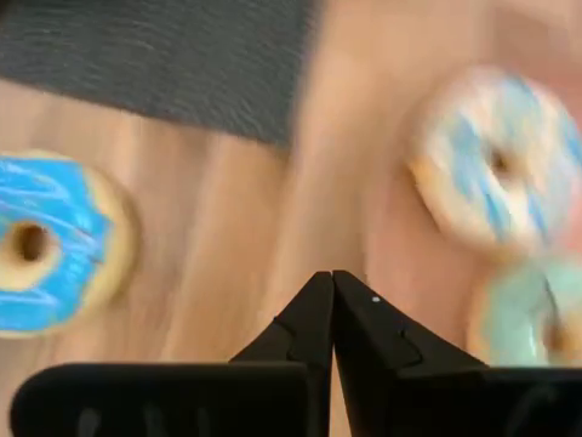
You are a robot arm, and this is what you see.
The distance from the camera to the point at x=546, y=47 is 24 cm.
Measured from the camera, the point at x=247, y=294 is 21 cm away.
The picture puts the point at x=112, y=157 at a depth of 21 cm.
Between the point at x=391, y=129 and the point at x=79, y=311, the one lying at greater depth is the point at x=391, y=129.
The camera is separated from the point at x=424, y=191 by 19 cm.
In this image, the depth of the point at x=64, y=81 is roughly 21 cm.
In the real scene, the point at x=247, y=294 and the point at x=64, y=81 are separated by 15 cm, point to point.
